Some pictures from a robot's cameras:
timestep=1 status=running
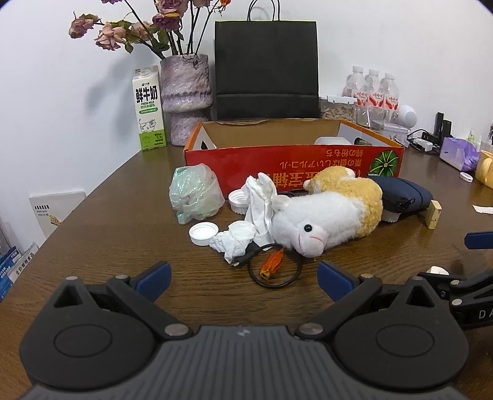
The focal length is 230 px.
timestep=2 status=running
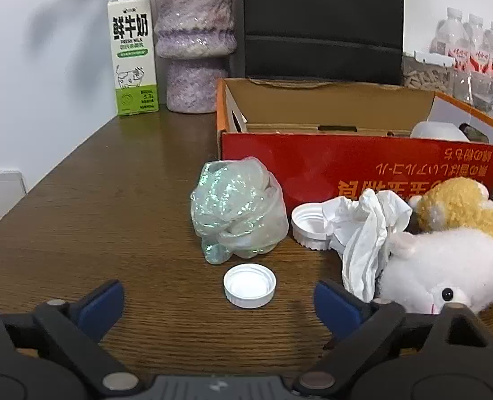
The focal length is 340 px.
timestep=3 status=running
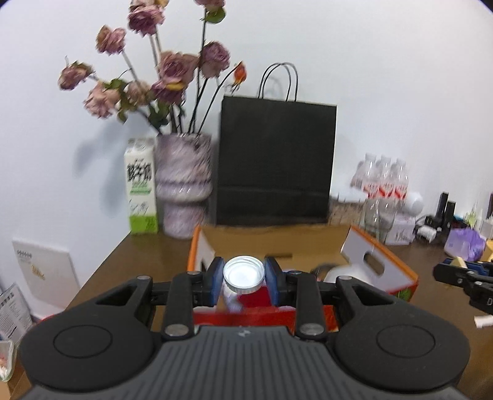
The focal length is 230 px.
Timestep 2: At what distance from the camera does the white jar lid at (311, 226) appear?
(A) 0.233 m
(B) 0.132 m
(A)
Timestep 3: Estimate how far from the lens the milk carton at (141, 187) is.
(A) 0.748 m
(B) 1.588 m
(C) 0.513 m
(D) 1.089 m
(C)
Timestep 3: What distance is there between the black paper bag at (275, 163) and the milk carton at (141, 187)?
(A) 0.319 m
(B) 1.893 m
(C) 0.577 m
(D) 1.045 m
(A)
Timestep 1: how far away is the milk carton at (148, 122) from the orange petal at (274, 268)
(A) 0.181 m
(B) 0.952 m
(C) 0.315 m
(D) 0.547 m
(D)
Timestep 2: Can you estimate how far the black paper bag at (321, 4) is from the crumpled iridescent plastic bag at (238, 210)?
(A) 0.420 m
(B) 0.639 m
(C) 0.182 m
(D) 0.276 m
(A)
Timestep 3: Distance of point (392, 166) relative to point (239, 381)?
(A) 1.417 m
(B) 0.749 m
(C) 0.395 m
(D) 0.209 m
(B)
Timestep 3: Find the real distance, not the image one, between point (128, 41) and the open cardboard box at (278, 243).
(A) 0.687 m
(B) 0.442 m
(A)
